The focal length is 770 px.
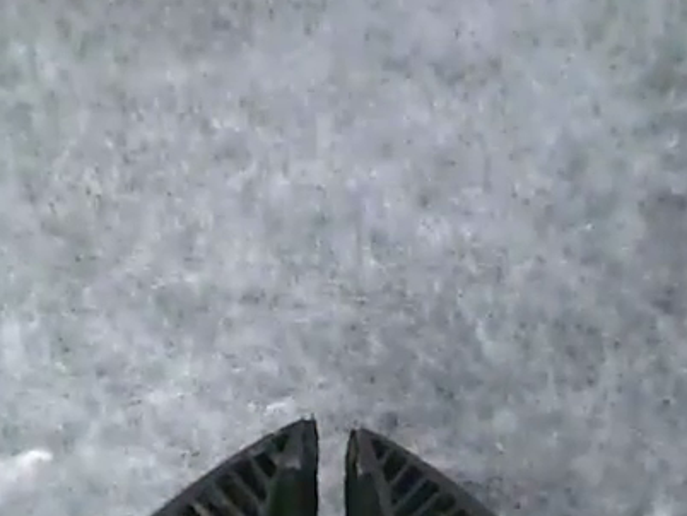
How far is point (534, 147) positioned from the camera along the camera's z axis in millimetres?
143

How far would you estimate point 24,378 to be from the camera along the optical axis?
0.143 m

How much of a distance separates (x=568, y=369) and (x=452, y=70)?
0.060 m

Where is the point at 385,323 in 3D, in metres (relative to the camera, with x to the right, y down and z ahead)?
(0.008, 0.012, 0.140)

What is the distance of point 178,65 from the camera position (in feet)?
0.502

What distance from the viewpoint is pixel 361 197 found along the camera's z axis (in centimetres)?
14.5

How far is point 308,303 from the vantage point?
0.142 m

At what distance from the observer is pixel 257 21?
153mm

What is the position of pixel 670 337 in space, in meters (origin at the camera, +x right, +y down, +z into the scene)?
(0.058, 0.014, 0.134)

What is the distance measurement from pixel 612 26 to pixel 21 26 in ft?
0.369

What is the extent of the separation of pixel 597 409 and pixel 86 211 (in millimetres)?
100

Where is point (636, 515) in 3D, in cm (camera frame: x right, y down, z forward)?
(5.1, 4.5, 12.8)

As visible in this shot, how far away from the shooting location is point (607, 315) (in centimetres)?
13.6

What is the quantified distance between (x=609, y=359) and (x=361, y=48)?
0.074 metres

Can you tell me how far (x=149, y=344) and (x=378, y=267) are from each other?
0.044 m

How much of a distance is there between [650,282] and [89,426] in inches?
4.10

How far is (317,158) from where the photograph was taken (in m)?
0.147

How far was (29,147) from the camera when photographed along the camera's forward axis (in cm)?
15.2
